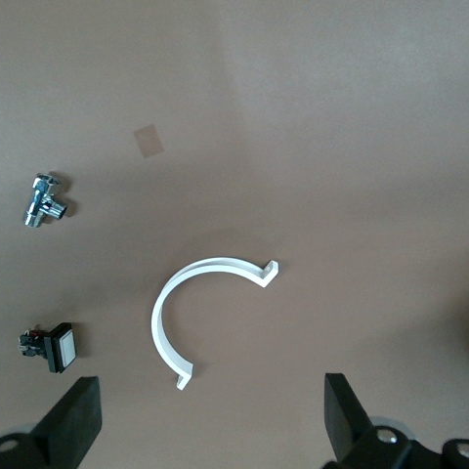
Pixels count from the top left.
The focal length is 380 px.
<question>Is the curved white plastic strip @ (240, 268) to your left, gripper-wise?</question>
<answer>No</answer>
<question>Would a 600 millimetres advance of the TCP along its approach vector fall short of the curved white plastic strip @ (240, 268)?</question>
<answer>No</answer>
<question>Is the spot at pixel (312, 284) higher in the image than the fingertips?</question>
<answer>Yes</answer>
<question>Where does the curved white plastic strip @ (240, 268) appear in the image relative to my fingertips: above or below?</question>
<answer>Above</answer>
